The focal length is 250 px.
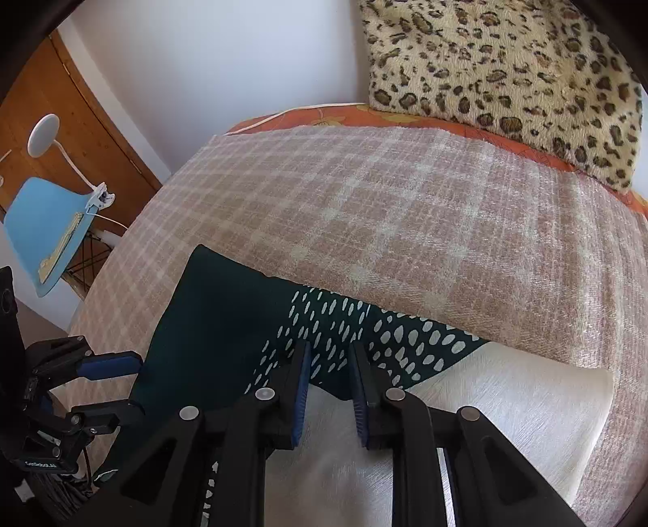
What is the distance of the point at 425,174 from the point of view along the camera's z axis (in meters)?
0.17

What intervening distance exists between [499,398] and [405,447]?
72 millimetres

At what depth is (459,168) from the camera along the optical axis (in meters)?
0.17

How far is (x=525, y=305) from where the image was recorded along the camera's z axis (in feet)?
0.34

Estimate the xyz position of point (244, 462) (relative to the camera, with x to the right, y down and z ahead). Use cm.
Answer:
(-2.1, 4.5, 4.8)

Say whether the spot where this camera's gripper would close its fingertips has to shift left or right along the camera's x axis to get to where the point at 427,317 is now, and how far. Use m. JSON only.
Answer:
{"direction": "right", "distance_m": 0.052}

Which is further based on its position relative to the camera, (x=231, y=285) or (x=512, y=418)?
(x=231, y=285)

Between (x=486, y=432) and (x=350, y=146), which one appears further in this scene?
(x=350, y=146)

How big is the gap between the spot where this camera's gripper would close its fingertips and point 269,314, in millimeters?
41

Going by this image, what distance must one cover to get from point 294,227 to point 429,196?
104 millimetres

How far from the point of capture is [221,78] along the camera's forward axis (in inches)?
17.71

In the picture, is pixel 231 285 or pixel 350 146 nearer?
pixel 231 285

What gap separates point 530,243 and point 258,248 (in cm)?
19.5

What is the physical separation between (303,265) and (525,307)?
14.1cm

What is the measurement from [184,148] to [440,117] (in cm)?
116.0

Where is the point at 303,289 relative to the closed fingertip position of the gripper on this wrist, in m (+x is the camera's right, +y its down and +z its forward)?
(-0.014, -0.032, 0.014)

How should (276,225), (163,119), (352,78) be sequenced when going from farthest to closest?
(163,119), (352,78), (276,225)

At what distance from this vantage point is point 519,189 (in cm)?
13.9

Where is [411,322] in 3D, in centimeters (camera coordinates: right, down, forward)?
(4.1, 2.0, 11.5)

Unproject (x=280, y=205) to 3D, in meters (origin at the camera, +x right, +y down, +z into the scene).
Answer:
(-0.040, -0.066, 0.206)

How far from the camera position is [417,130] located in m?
0.21

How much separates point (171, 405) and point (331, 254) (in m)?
0.16

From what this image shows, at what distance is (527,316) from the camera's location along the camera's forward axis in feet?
0.33

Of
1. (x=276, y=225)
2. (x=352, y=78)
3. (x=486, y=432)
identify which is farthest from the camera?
(x=352, y=78)

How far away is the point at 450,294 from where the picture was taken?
12.4cm

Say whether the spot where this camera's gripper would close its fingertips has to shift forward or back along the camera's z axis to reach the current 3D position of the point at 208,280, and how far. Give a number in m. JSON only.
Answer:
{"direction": "forward", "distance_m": 0.039}

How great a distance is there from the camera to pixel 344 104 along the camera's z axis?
303 mm
